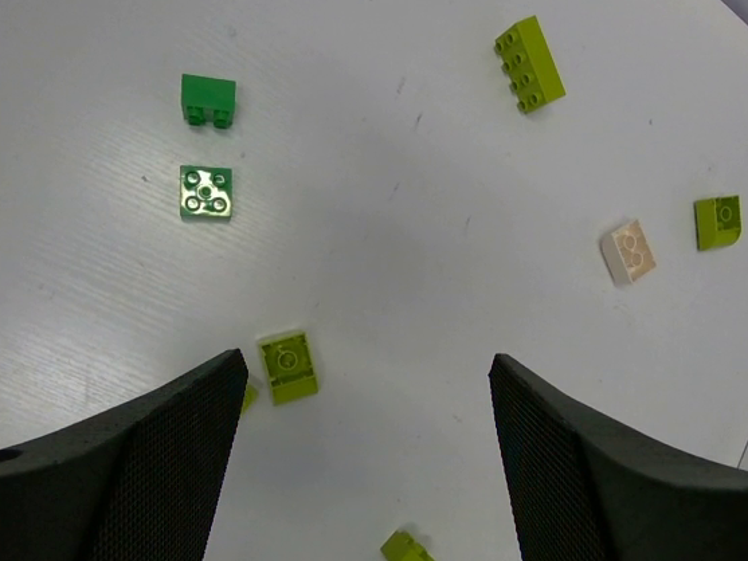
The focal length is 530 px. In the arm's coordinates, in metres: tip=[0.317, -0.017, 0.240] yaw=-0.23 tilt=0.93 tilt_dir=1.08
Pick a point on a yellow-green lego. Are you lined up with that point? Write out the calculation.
Yellow-green lego: pixel (288, 367)
Spot straight below the gripper: (272, 323)
Gap right in the picture ≈ 0.009 m
Gap up in the picture ≈ -0.029 m
Picture right, in the arm's axes = (cos(yaw), sin(yaw)) = (cos(-0.23), sin(-0.23)) = (0.974, -0.228)
Picture up, in the arm's axes = (-sin(yaw), cos(yaw)) = (0.228, 0.974)
Move = gap right · picture right + gap up · picture up = 0.009 · (0.974, -0.228) + (-0.029) · (0.228, 0.974) = (0.002, -0.030) m
New position = tip + move = (0.317, -0.017) + (0.002, -0.030) = (0.319, -0.047) m
Length of the move = √(0.002² + (-0.030)²) = 0.030 m
Lined up (within 0.02 m)? 0.030 ≥ 0.02, so no
